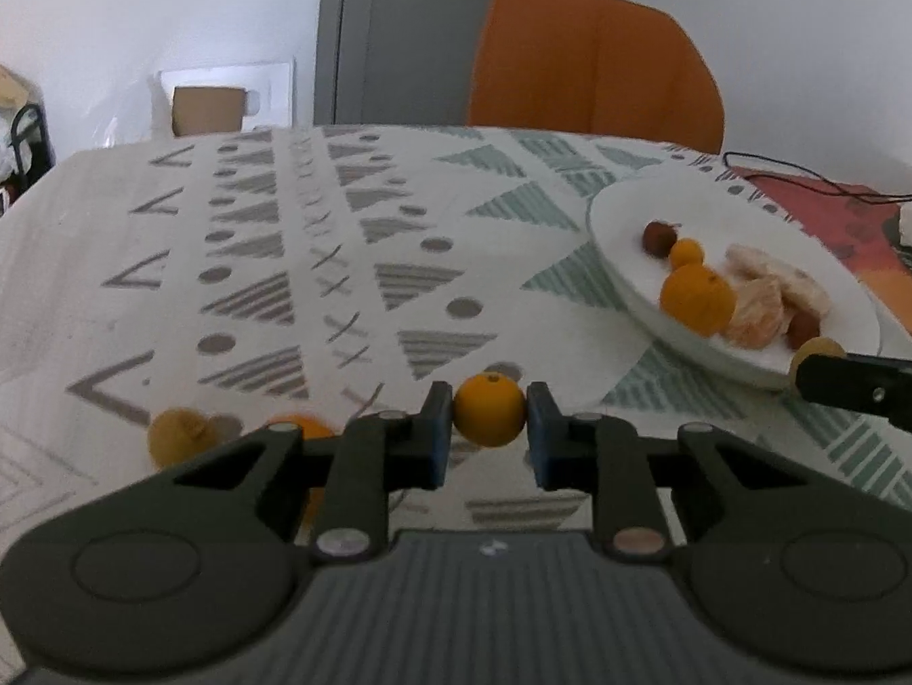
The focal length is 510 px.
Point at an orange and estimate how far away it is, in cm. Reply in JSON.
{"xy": [488, 407], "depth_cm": 13.6}
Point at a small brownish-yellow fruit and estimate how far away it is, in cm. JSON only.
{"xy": [179, 432], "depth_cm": 14.6}
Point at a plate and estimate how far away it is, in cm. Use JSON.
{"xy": [691, 199], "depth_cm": 35.6}
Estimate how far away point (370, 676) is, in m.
0.04
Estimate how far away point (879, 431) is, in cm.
22.7
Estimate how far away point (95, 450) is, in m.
0.14
